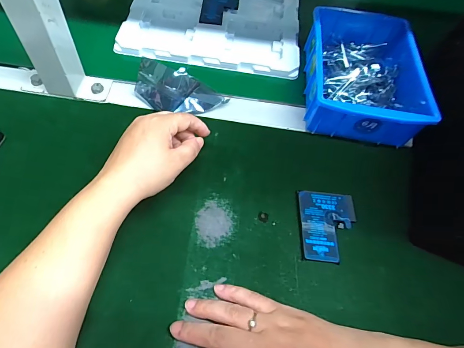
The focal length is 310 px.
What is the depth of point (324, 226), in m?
0.329
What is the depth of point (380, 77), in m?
0.384
